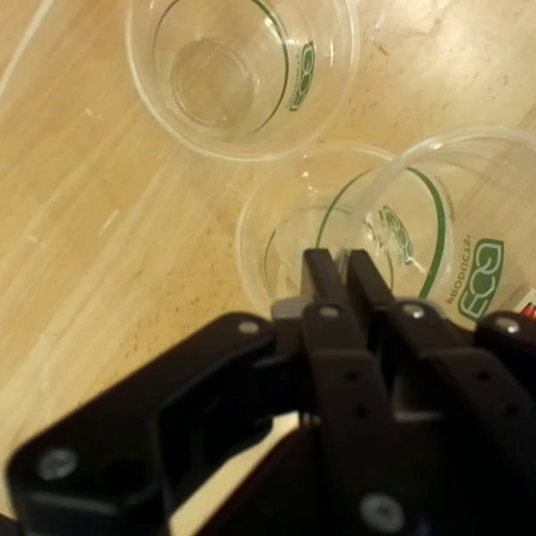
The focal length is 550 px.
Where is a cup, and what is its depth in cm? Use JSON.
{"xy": [243, 64], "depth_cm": 32.4}
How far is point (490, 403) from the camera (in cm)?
8.9
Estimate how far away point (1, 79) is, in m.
0.302
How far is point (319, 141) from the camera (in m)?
0.341
